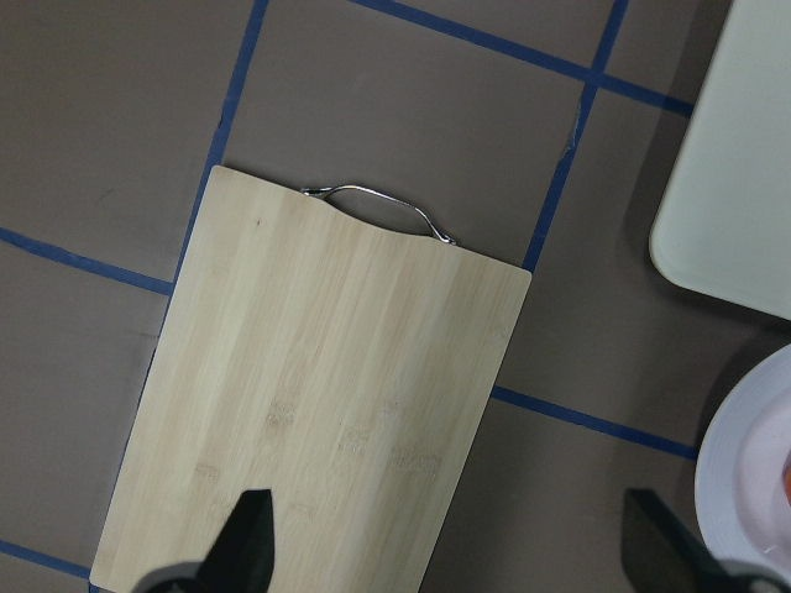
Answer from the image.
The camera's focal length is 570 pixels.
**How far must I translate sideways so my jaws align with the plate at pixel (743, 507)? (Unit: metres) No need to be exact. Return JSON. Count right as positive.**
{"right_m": 0.24}

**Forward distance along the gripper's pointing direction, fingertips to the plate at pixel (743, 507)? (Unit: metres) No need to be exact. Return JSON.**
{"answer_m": 0.25}

